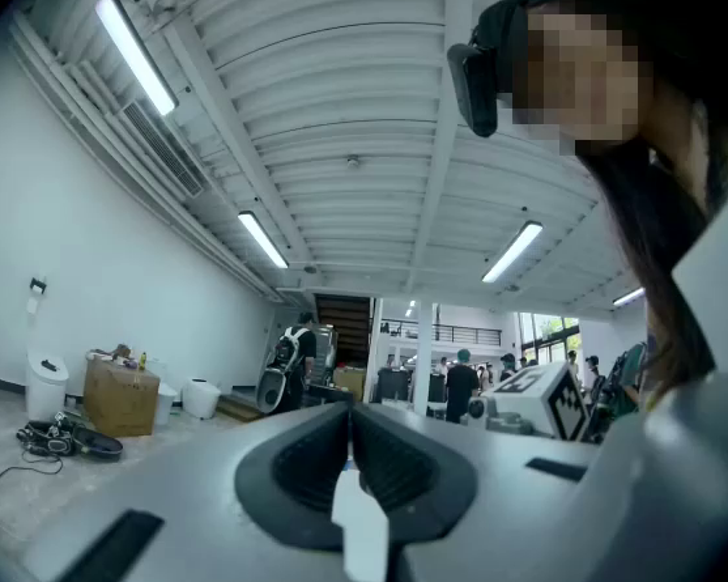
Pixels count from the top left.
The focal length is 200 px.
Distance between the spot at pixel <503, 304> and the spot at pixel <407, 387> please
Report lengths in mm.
approx 2480 mm
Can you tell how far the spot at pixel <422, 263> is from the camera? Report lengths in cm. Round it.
Around 301 cm.
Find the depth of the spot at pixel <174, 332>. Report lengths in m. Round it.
About 2.06 m from the camera.
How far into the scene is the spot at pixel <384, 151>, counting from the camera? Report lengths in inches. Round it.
60 in.
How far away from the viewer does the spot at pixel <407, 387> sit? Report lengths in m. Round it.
The spot at pixel <407, 387> sits about 3.16 m away.
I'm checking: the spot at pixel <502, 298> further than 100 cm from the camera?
Yes
